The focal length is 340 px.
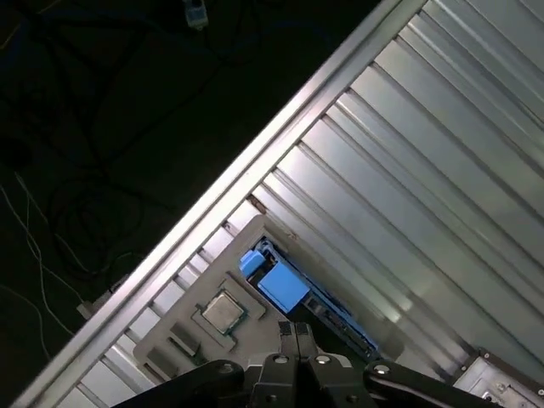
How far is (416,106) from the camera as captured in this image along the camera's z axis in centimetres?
36.8

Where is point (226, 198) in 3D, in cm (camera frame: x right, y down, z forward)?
(-5.0, -1.1, 36.7)

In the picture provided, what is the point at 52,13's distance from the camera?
45.70 inches

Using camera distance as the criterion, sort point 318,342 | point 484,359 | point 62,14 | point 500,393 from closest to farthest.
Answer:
point 318,342 < point 500,393 < point 484,359 < point 62,14

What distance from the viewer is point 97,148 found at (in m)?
1.183

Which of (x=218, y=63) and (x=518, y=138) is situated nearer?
(x=518, y=138)

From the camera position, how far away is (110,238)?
46.92 inches

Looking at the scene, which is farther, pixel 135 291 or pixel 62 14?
pixel 62 14

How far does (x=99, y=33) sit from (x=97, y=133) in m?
0.347

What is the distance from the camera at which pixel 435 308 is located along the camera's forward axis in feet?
1.209

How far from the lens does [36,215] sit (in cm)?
119.3

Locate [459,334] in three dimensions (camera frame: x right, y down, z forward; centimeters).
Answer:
(20.8, 14.0, 36.9)

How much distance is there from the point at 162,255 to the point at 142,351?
0.341 feet

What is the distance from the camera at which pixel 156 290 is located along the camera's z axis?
14.37 inches

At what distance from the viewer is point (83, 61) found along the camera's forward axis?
3.477 feet

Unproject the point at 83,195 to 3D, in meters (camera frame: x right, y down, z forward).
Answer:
(-0.671, -0.045, 1.188)

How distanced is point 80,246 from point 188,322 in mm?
1030

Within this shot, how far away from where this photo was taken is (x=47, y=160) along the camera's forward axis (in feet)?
3.885

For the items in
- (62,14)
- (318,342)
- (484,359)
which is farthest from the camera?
(62,14)

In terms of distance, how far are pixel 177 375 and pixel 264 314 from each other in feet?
0.372

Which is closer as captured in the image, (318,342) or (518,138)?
(318,342)

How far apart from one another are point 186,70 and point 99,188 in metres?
0.520

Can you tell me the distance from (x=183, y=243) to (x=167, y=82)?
99.0 centimetres
